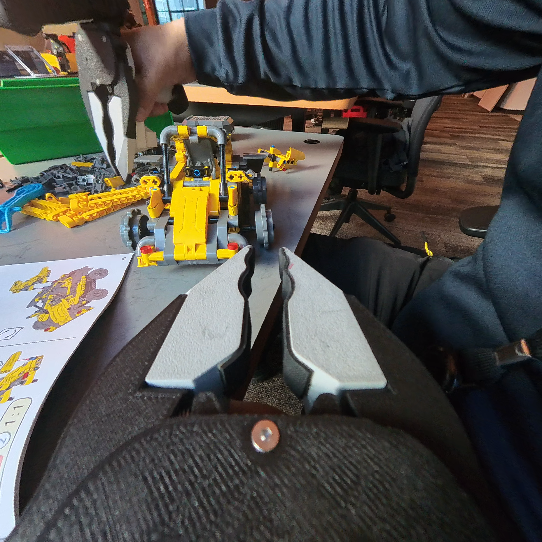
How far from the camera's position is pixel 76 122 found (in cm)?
40.0

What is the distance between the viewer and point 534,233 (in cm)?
14.9

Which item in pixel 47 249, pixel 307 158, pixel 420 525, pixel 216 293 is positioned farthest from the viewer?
pixel 307 158

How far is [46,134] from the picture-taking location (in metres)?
0.389

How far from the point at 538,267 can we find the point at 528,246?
1.5 cm

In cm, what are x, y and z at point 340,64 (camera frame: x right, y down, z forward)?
(8.0, -24.4, 27.7)

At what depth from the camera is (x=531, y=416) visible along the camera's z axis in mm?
124

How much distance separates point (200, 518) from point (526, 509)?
0.548 ft

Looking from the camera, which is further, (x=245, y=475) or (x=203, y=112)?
(x=203, y=112)

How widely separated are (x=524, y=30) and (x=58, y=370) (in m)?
0.410

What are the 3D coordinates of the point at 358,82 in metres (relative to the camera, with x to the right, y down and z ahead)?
(0.107, -0.232, 0.290)

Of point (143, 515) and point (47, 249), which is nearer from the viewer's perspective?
point (143, 515)

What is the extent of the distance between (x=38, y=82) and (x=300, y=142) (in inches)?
21.65

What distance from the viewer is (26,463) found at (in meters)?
0.105

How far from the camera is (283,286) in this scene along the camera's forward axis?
0.111 meters

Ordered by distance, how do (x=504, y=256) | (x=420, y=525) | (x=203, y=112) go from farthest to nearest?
(x=203, y=112) → (x=504, y=256) → (x=420, y=525)

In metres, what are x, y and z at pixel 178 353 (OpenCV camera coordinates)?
(-0.028, 0.025, 0.071)

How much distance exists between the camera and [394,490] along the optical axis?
4.3cm

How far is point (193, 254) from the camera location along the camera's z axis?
0.175 metres

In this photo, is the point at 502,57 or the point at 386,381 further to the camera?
the point at 502,57

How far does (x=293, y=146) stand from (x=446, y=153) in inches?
116.76

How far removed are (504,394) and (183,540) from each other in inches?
7.11

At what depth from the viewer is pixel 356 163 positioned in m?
1.021
